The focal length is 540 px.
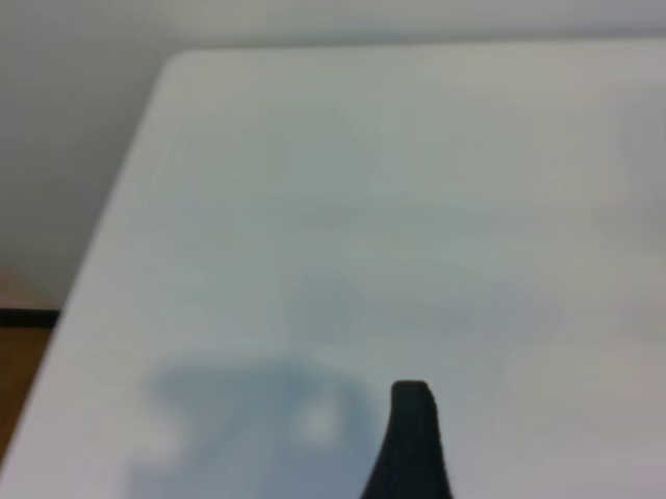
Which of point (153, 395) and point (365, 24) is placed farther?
point (365, 24)

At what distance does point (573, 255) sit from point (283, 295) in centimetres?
18.4

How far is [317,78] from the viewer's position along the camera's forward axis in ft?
1.588

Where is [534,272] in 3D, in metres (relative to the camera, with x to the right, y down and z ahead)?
(0.120, 0.023, 0.332)

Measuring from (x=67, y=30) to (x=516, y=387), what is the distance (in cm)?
54.2

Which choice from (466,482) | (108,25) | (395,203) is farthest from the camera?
(108,25)

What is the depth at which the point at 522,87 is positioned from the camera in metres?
0.441

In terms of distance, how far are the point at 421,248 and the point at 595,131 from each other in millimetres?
164

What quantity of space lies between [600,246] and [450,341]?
0.372 ft

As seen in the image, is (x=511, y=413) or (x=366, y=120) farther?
(x=366, y=120)

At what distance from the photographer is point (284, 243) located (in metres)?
0.374

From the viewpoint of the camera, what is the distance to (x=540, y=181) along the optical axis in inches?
14.65

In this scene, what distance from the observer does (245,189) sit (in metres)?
0.413

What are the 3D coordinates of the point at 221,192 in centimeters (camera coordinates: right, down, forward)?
(-9.2, -3.3, 41.7)

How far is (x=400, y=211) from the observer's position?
37.5 centimetres

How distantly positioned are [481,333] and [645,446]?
0.096m

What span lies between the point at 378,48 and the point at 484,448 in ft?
1.189

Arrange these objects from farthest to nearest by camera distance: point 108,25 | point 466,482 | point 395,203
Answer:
1. point 108,25
2. point 395,203
3. point 466,482

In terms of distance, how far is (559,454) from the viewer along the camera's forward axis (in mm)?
274

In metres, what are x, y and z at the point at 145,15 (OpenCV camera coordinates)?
(-0.192, -0.218, 0.534)

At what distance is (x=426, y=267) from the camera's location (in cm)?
34.6

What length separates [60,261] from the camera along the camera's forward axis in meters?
0.949

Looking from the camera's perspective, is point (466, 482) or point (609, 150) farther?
point (609, 150)
